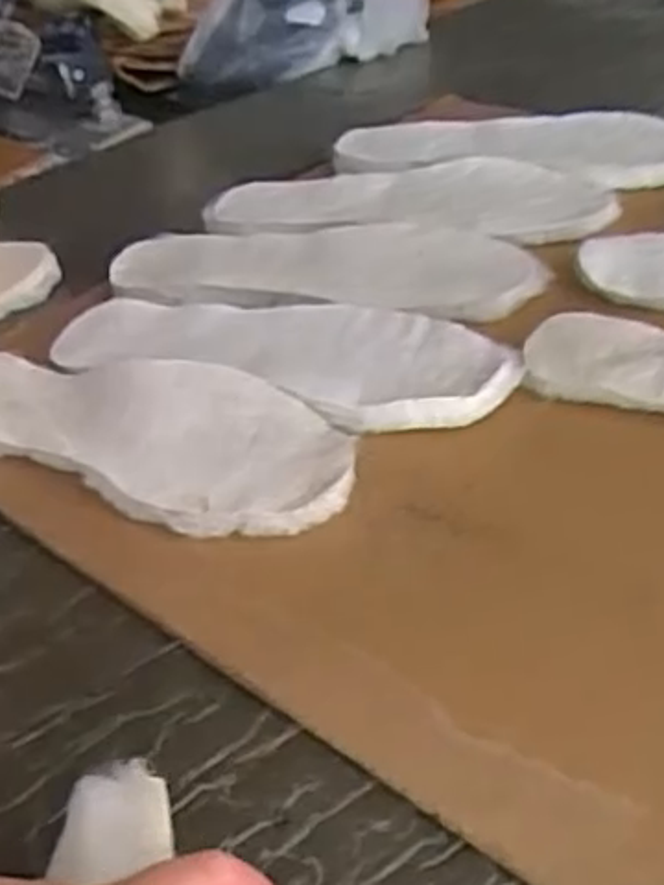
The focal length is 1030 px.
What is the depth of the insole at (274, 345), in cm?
59.5
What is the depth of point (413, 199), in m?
0.722
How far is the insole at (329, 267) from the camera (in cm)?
66.6
